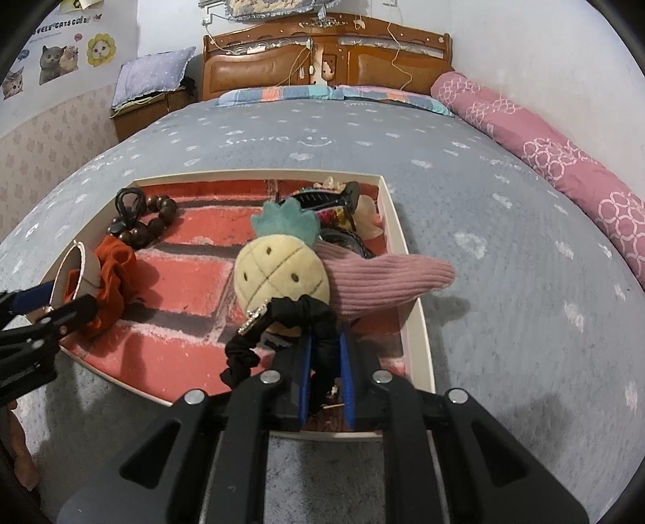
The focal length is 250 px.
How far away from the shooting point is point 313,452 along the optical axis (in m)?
0.10

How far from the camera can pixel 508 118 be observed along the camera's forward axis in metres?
0.66

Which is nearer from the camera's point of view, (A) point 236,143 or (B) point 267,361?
(B) point 267,361

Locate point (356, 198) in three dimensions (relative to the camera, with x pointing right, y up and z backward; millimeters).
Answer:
(28, 56, -203)

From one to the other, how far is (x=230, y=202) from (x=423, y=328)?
0.24m

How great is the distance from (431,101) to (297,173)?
1283 mm

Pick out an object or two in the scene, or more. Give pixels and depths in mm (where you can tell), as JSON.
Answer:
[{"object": "pink bolster", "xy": [544, 149]}, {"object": "pineapple plush", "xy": [282, 273], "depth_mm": 122}, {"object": "wooden headboard", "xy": [322, 51], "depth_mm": 1178}, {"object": "flower charm", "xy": [297, 327], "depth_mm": 116}]

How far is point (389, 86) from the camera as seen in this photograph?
1247mm

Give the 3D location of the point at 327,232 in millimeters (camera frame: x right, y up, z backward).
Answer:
(3, 24, -182)

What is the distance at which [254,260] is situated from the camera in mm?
131

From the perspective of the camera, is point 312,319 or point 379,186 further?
point 379,186

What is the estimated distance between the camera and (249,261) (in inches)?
5.20

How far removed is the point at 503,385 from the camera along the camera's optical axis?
11.5cm

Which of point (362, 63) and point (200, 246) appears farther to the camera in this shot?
point (362, 63)

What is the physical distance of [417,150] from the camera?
1.451 feet

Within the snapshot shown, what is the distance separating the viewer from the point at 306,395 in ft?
0.23

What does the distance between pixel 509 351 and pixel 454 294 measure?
64mm

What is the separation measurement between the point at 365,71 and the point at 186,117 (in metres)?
1.12
